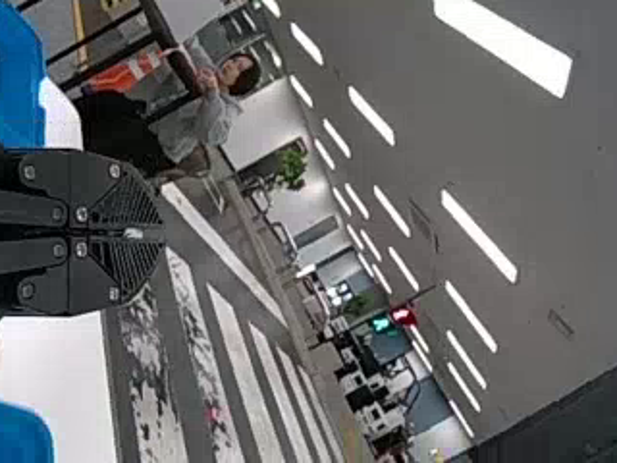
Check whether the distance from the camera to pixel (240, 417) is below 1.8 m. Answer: nope
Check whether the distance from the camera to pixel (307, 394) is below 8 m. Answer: yep
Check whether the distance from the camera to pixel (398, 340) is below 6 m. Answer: nope
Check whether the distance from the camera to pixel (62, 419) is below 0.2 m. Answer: nope
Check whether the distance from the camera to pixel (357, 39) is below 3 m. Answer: nope
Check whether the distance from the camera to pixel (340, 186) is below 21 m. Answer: yep
